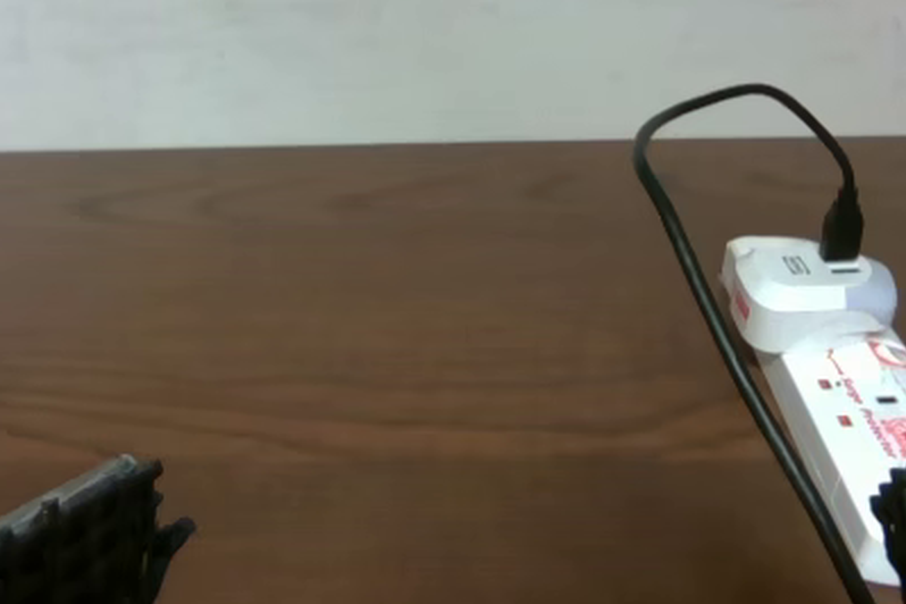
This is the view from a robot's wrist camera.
Sliding the socket seen at 857,387 over to the black lead seen at 843,225 would move it in the image in this vertical direction: up.
Side of the socket seen at 857,387 the gripper is on (as seen in the image): left
The direction the black lead seen at 843,225 must move sideways to be horizontally centred in the image is left.
the way the white adapter seen at 802,284 has to move sideways to be horizontally centred in the shot: left.
the on-screen vertical direction for getting the socket seen at 857,387 to the white adapter seen at 802,284 is up
